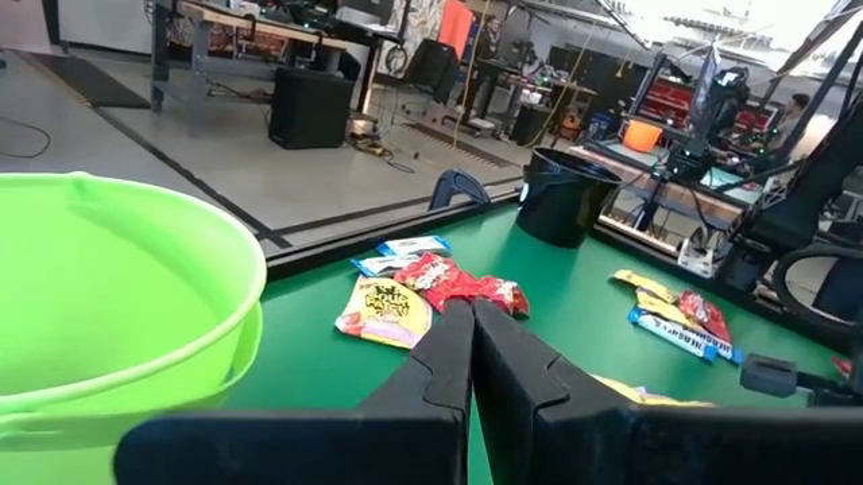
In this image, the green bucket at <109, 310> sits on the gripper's left.
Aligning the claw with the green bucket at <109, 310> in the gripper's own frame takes 7.4 in to the left and 2.3 in down.
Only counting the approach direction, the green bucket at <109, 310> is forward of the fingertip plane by 4.4 in.
